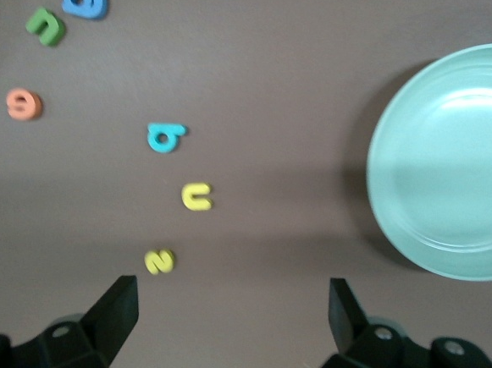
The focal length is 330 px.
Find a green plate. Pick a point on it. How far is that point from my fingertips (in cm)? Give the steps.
Where the fingertips would meet: at (236, 285), depth ~ 16.4 cm
Green plate: at (458, 165), depth ~ 29.0 cm
Ahead = object depth - fingertip depth = 29.0 - 16.4 = 12.6 cm
Right of the fingertips ~ 19.0 cm
Down from the fingertips ~ -6.1 cm
Distance = sqrt(ahead**2 + right**2 + down**2) = sqrt(12.6**2 + 19.0**2 + (-6.1)**2) = 23.6 cm
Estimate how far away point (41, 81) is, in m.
0.29
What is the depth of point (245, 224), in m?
0.31
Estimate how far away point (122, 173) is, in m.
0.30
